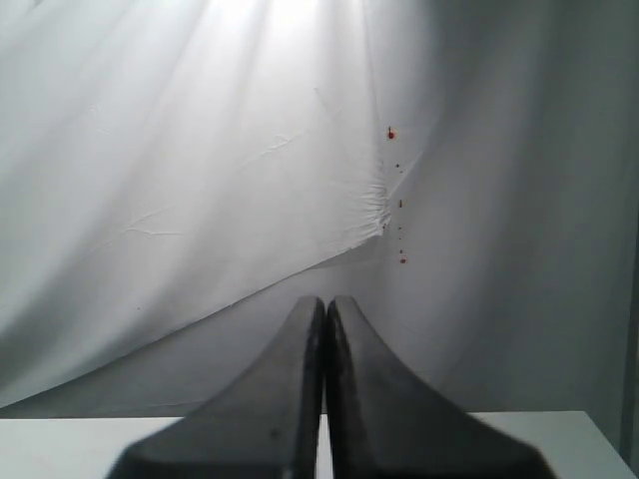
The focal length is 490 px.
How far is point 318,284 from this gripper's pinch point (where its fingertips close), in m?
0.86

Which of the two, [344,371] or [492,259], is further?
[492,259]

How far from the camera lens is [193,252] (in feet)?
3.10

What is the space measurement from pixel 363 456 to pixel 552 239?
41.19 inches

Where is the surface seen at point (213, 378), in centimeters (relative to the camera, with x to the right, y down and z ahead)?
(-21.3, 32.1, 100.0)

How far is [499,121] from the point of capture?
947mm

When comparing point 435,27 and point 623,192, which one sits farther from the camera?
point 623,192

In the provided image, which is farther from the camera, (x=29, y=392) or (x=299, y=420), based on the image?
(x=29, y=392)

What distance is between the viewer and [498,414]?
70.6cm

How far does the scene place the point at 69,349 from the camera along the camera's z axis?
3.196ft

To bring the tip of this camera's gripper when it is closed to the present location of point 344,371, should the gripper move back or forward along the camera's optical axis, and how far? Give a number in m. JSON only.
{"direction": "back", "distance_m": 0.038}

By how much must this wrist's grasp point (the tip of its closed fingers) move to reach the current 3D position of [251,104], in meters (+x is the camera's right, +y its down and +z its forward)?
(-0.125, -0.246, 0.782)

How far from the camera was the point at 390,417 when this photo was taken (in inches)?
2.58

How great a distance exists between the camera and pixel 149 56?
87.6cm

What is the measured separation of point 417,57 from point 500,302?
0.51 meters

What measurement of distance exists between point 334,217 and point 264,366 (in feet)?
2.85

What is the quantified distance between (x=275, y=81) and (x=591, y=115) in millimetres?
607

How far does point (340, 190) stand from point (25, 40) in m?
0.61

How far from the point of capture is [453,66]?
92.3 centimetres

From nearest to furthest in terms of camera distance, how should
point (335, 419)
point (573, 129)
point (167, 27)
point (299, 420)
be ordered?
point (299, 420)
point (335, 419)
point (167, 27)
point (573, 129)

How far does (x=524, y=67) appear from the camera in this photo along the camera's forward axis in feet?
3.06

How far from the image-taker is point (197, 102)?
2.942 feet

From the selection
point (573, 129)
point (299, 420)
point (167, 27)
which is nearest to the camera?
point (299, 420)

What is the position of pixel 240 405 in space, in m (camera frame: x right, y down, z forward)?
(-0.011, 0.026, 0.069)

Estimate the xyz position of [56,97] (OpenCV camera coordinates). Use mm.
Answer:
(-462, -216, 875)

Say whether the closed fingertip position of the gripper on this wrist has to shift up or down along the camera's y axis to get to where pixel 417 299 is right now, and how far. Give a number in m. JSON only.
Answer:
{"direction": "down", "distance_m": 0.128}

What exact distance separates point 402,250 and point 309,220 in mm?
198
